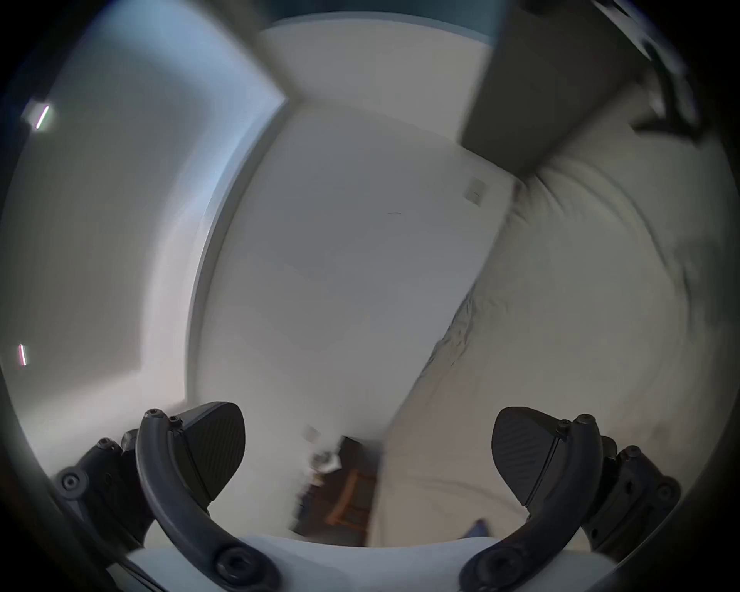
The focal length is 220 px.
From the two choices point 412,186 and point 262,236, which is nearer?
point 412,186

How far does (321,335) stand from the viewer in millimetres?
1487

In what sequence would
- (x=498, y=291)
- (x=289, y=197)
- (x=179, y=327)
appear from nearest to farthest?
(x=498, y=291), (x=289, y=197), (x=179, y=327)

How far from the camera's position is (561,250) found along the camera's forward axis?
19.72 inches

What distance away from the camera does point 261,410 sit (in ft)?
5.460

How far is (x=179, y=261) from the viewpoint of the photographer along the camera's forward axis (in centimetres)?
154.4

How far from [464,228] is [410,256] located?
1.269ft

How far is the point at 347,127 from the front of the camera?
1.311 metres

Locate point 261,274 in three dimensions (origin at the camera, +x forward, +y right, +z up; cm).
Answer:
(153.8, -82.5, 17.4)

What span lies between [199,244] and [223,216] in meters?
0.345

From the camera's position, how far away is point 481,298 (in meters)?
1.028

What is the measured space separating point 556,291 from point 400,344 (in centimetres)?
103.3

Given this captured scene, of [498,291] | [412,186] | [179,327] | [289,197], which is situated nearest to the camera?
[498,291]

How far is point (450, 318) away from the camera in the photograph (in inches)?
52.04

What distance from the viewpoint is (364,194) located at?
52.85 inches

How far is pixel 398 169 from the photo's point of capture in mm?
1284

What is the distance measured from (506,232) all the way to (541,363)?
0.904 m

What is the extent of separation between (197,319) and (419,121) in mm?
2466

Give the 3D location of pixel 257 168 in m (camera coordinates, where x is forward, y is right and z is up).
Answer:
(1.472, -0.942, 1.072)

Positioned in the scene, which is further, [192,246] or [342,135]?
[192,246]

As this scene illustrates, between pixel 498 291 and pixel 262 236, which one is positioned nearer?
pixel 498 291

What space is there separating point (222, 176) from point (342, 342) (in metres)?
1.697

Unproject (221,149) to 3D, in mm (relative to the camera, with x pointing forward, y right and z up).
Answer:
(1362, -1319, 1314)
